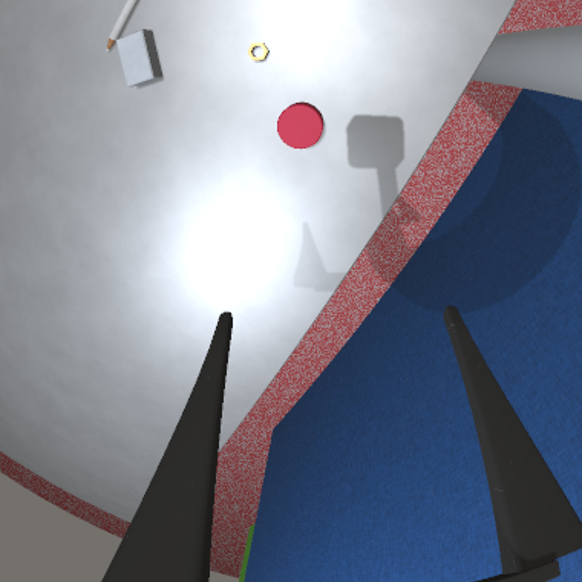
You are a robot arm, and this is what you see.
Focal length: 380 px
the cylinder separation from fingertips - 20.6 centimetres.
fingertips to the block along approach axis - 23.9 centimetres.
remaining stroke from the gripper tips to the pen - 26.7 centimetres.
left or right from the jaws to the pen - Left.
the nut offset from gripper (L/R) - 5.5 centimetres left.
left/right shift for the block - 15.8 centimetres left.
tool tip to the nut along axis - 24.3 centimetres.
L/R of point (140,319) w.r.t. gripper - Left.
